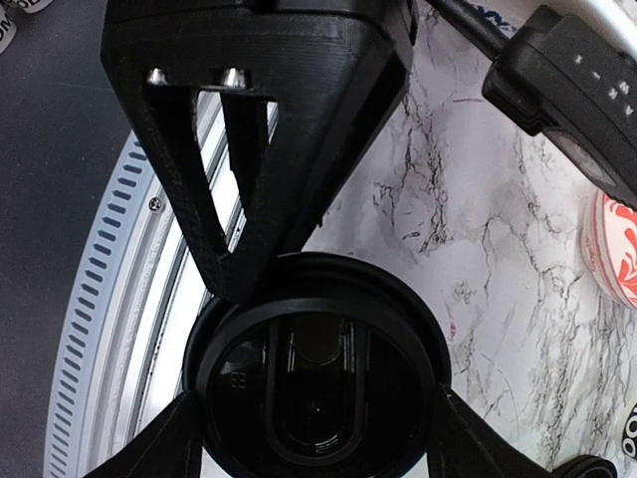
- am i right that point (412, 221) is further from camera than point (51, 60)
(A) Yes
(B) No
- (B)
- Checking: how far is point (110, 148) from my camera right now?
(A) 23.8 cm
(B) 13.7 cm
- (A)
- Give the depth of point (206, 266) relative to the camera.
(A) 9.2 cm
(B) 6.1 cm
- (A)
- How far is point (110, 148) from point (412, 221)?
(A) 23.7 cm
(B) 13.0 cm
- (A)
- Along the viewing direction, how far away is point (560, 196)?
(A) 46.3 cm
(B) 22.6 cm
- (B)
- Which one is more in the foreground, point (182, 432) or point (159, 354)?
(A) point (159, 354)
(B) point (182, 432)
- (B)
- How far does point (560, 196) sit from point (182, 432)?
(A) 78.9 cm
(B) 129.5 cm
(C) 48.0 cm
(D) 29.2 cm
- (D)
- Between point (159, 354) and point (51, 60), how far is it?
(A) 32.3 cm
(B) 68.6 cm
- (A)
